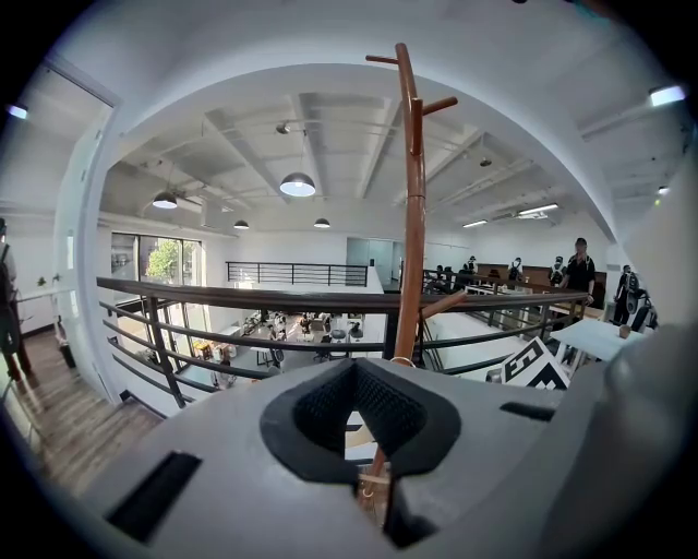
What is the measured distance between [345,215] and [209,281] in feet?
23.925

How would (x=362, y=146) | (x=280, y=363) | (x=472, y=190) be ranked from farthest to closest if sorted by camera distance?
(x=280, y=363)
(x=472, y=190)
(x=362, y=146)

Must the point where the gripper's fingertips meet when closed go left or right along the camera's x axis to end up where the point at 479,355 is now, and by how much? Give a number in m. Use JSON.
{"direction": "right", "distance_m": 3.485}

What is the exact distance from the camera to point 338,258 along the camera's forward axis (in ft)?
25.932

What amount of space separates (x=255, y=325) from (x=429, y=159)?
1108.3 centimetres

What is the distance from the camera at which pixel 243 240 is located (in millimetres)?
7522

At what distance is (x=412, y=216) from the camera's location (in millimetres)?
250

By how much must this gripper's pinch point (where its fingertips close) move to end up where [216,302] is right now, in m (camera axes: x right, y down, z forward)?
(-0.653, 0.062, 0.547)

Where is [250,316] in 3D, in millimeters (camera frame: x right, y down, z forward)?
(-6062, 2233, 8872)

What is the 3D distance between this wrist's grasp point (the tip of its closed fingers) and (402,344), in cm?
19.6

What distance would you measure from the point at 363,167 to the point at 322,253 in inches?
168.24

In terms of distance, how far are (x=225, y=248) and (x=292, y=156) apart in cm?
616.1

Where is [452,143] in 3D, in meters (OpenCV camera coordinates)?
(2.360, -3.189, 2.891)

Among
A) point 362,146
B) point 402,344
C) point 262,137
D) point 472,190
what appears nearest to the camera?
point 402,344

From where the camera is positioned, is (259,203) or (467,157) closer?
(467,157)

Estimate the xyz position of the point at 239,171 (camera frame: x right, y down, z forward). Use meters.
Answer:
(-3.658, -3.483, 4.225)

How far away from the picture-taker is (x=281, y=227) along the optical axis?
7521 mm

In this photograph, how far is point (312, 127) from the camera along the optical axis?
9.525 ft

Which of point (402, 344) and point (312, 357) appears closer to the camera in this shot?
point (402, 344)

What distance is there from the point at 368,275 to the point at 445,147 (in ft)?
18.987

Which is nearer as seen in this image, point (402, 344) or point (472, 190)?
point (402, 344)

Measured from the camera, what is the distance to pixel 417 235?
25.0 cm

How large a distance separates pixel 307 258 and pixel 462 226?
8.292 meters

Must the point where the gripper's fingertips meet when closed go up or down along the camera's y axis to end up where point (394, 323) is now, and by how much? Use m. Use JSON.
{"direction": "down", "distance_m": 0.141}

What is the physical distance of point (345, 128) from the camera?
3.009m

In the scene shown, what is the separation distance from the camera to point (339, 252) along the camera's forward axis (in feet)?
25.824

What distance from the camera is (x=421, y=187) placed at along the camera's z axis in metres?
0.240
